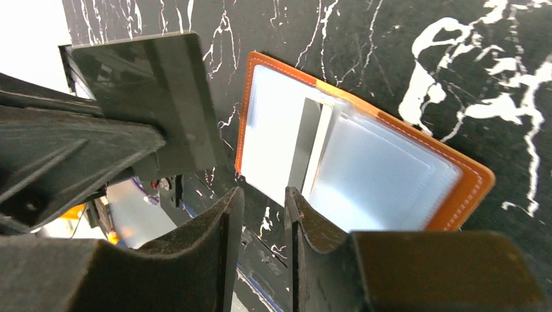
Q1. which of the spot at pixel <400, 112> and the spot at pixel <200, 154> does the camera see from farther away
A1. the spot at pixel <200, 154>

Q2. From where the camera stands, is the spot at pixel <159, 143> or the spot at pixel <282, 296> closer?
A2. the spot at pixel <159, 143>

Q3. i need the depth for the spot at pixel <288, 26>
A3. 17.2 cm

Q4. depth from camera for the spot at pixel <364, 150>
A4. 15.4 cm

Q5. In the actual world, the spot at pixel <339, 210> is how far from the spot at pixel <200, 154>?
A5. 9.2 cm

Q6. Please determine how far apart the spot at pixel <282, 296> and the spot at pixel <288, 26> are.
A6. 24.4 cm

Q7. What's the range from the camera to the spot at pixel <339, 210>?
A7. 17.7 cm

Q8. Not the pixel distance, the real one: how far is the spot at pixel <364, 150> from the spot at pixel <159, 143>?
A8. 11.1 cm

